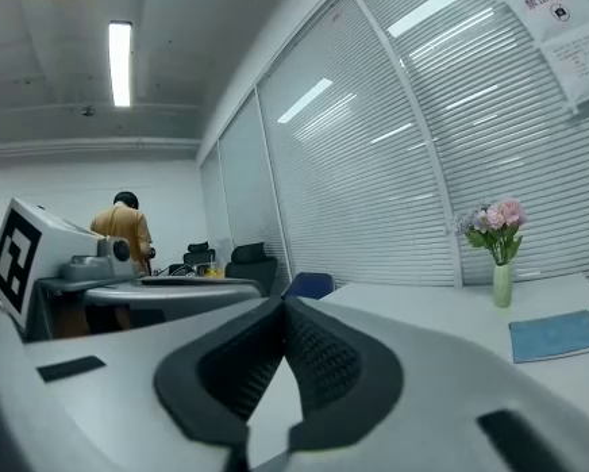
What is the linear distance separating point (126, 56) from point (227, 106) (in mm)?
1193

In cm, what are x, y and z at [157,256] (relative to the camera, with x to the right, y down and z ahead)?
(-217.5, 39.2, 291.1)

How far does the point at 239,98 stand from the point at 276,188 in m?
1.113

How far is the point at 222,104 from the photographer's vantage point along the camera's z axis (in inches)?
81.84

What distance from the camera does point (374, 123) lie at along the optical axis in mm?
808

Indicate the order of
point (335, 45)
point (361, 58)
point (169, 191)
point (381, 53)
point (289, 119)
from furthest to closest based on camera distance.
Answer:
point (169, 191) > point (289, 119) > point (335, 45) > point (361, 58) > point (381, 53)

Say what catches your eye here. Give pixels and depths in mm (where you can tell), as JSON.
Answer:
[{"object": "blue notebook", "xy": [562, 336]}, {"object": "person", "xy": [124, 229], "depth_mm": 1158}]

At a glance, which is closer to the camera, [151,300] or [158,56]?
[151,300]

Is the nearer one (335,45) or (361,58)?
(361,58)

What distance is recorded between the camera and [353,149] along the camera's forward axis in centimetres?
93.5

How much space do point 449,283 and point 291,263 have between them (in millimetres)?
1026

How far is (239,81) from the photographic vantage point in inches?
65.33

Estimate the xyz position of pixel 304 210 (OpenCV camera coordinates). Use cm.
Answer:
(6.6, -16.4, 130.9)

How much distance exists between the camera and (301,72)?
1.054m

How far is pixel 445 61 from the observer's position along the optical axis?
49.4 centimetres

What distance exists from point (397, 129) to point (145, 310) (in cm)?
95.9

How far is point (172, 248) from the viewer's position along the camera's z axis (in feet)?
9.956

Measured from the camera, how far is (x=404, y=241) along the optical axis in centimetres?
84.3
